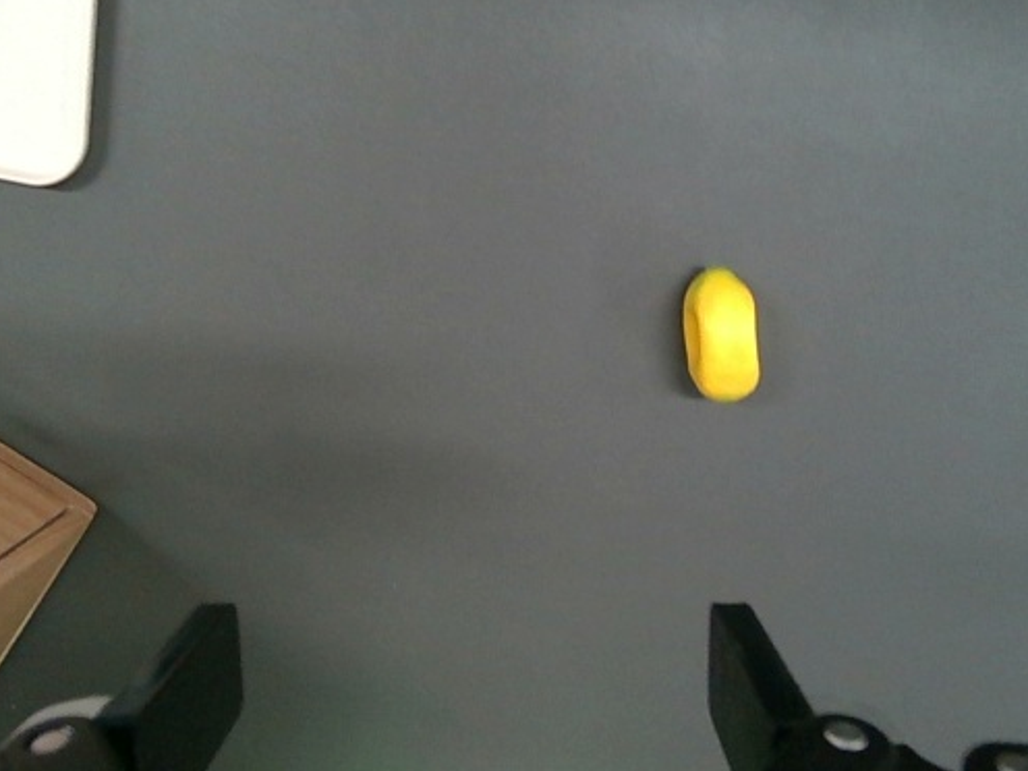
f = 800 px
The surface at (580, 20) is 0.0 cm above the work surface.
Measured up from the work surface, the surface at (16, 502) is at 4.4 cm.
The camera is 52.1 cm above the work surface.
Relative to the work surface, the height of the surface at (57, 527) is 4.1 cm.
